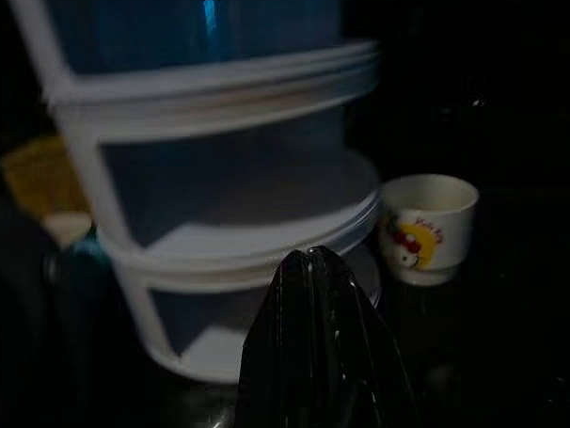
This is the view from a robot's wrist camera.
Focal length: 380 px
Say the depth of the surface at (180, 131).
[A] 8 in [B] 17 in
A
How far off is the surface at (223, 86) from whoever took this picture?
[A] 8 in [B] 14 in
A
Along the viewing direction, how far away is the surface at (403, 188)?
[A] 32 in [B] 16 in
B
